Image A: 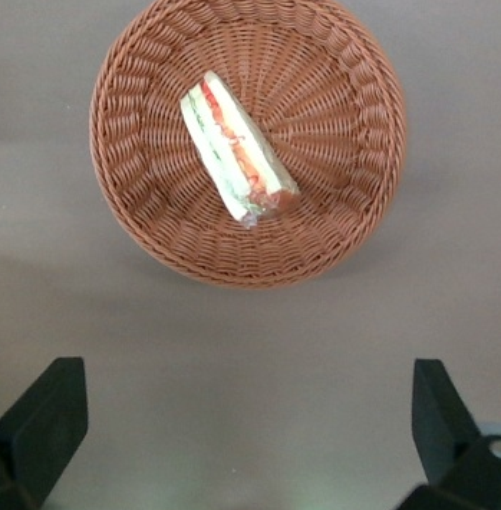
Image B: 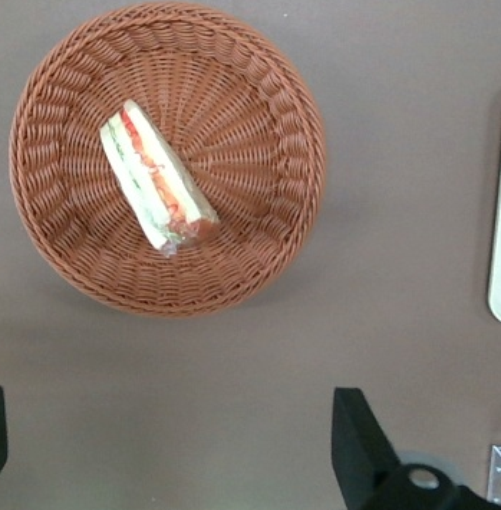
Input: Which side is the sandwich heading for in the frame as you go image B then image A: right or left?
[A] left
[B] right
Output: B
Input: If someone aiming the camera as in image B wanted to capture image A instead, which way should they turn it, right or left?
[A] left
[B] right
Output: A
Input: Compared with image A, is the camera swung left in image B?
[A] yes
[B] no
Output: B
